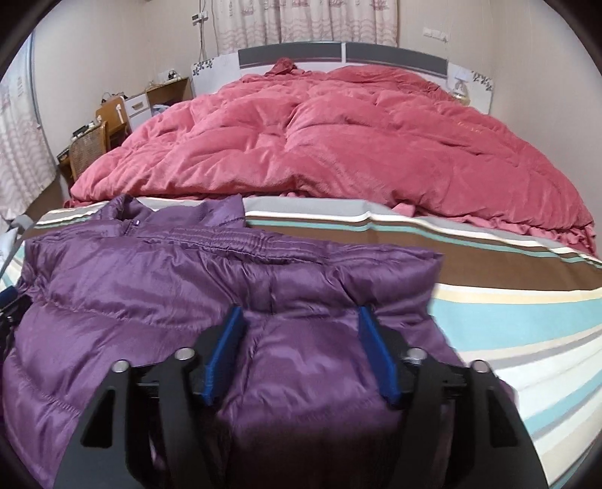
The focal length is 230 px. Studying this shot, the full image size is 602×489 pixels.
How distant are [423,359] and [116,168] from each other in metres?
0.687

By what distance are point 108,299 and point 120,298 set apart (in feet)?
0.041

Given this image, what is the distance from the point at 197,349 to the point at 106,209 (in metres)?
0.214

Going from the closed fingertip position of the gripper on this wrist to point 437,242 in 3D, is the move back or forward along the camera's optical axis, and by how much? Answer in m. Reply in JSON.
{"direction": "forward", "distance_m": 0.064}

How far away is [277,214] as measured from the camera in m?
0.235

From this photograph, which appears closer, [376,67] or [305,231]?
[305,231]

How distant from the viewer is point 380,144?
37.0 cm

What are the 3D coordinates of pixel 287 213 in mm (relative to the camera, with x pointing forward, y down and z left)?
(236, -39, 14)

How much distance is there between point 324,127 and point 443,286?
391 mm

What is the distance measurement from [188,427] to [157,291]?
0.103m

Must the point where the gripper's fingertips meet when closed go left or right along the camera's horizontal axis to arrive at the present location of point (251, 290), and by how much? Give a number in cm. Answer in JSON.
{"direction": "left", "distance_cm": 2.9}

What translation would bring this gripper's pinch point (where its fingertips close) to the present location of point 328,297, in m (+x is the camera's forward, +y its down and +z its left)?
(-0.007, -0.011, -0.014)

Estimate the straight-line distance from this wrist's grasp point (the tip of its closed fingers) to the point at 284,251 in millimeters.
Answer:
39

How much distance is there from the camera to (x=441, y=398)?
0.048m

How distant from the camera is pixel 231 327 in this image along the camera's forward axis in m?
0.093

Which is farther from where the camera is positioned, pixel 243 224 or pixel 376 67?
pixel 376 67

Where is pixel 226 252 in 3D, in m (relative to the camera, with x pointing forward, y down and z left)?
(0.138, 0.001, 0.045)

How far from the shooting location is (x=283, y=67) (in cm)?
131.5

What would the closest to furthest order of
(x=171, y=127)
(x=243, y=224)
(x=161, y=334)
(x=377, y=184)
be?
(x=161, y=334) → (x=243, y=224) → (x=377, y=184) → (x=171, y=127)

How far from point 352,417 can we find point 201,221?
0.183 meters

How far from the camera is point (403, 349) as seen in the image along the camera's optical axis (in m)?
0.076

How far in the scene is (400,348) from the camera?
0.077 m

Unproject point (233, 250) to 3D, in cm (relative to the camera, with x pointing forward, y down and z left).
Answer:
(13.7, -0.1, 4.1)

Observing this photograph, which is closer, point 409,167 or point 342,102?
point 409,167

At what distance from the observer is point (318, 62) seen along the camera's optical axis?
1.480m

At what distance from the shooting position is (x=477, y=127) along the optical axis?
53.0cm

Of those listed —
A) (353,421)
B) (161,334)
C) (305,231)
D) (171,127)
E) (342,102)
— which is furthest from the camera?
(171,127)
